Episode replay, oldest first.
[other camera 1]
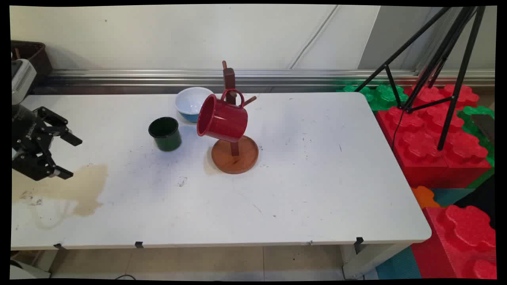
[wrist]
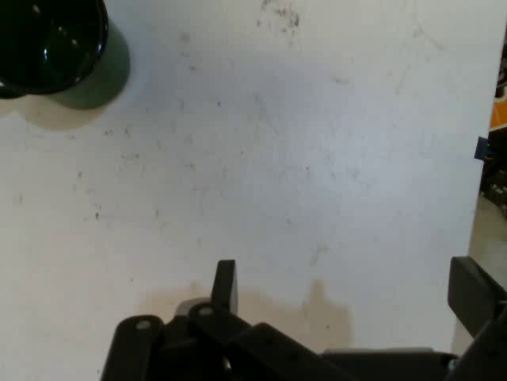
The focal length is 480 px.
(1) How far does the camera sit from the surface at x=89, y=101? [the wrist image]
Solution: Judging by eye, the surface at x=89, y=101 is 384 mm from the camera.
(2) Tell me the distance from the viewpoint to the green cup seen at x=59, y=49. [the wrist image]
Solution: Looking through the camera, the green cup seen at x=59, y=49 is about 403 mm away.
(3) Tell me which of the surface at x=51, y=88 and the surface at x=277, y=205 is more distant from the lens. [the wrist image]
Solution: In terms of distance to the camera, between the surface at x=51, y=88 and the surface at x=277, y=205 the larger belongs to the surface at x=277, y=205.
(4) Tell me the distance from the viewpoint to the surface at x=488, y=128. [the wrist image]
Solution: Along the camera's viewing axis, the surface at x=488, y=128 is 392 mm out.
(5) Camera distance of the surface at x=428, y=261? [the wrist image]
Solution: The range from the camera to the surface at x=428, y=261 is 389 mm.
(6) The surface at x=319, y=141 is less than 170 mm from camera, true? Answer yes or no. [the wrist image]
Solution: No
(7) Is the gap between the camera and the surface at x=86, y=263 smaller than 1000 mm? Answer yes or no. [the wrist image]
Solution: Yes
